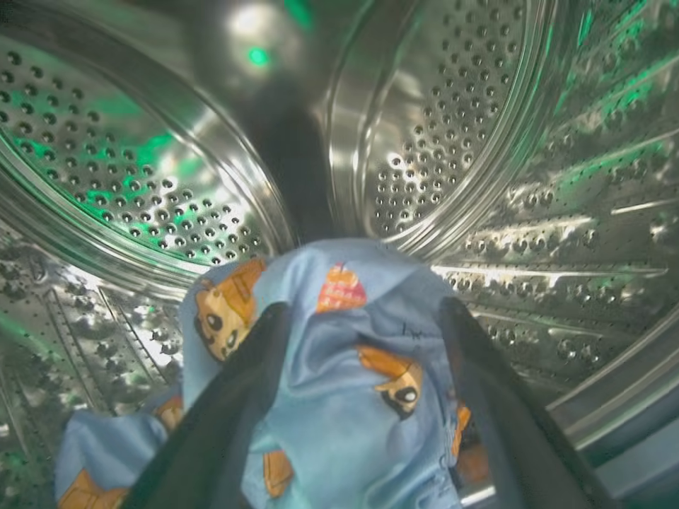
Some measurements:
**Is the point at (x=461, y=220) nearer the camera than the point at (x=392, y=30) is?**
Nope

**Is the point at (x=108, y=445) nearer the camera than the point at (x=356, y=120) is?**
Yep

**Is the point at (x=443, y=131) nearer the camera than the point at (x=170, y=51) is?**
Nope

**what's the real distance the point at (x=170, y=51) to the point at (x=461, y=220)
Give it in centimetres.**
They're about 30 cm apart.

**From this vantage point, how far off is the point at (x=257, y=179), in centimetres?**
I'd say 33 cm.

